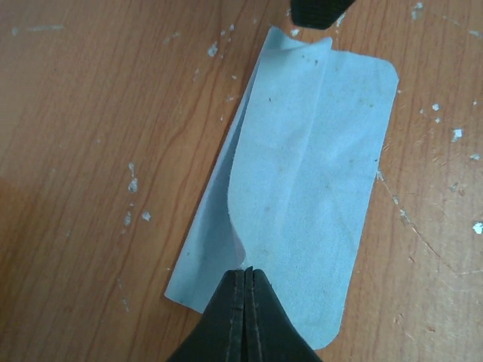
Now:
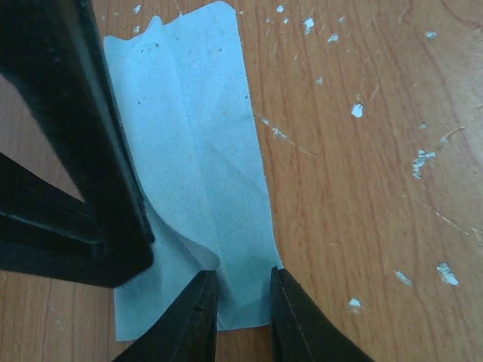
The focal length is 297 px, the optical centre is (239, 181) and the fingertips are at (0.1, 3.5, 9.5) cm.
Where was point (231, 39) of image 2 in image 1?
[384, 103]
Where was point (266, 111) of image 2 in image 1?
[398, 192]
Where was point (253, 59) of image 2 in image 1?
[399, 139]
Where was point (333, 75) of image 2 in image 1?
[466, 189]
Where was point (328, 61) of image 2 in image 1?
[465, 174]
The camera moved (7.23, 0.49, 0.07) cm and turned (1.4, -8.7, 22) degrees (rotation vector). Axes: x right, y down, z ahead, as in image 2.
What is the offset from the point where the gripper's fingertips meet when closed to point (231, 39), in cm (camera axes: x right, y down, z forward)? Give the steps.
Match in image 1: (384, 103)
Lens distortion: small
Without the rotation = (384, 103) rotated by (-1.4, 8.7, -22) degrees = (399, 44)
Parallax in x = 399 - 231 = 168 px
Pixels from centre = 399 - 239 = 160 px
Depth = (focal length * move right - pixels from centre * move ahead) / parallax = (297 * 7.23 - 160 * 0.07) / 168 = (2147.31 - 11.2) / 168 = 2136.11 / 168 = 12.7 cm
Right of the camera = (x - centre x) * depth / focal length = (231 - 239) * 12.7 / 297 = -0.3 cm
Down from the camera = (y - centre y) * depth / focal length = (39 - 181) * 12.7 / 297 = -6.1 cm
Offset = (right, down, depth) - fingertips = (-0.3, -6.1, 12.7) - (0.1, 3.5, 9.5) = (-0.4, -9.6, 3.2) cm
Between the fingers? no
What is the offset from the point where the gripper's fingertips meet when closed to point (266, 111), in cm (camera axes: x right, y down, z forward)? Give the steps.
Match in image 1: (398, 192)
Lens distortion: small
Without the rotation = (398, 192) rotated by (-1.4, 8.7, -22) degrees = (453, 125)
Parallax in x = 453 - 266 = 187 px
Pixels from centre = 453 - 239 = 214 px
Depth = (focal length * move right - pixels from centre * move ahead) / parallax = (297 * 7.23 - 214 * 0.07) / 187 = (2147.31 - 14.98) / 187 = 2132.33 / 187 = 11.4 cm
Right of the camera = (x - centre x) * depth / focal length = (266 - 239) * 11.4 / 297 = 1.0 cm
Down from the camera = (y - centre y) * depth / focal length = (111 - 181) * 11.4 / 297 = -2.7 cm
Offset = (right, down, depth) - fingertips = (1.0, -2.7, 11.4) - (0.1, 3.5, 9.5) = (0.9, -6.2, 1.9) cm
Between the fingers? no
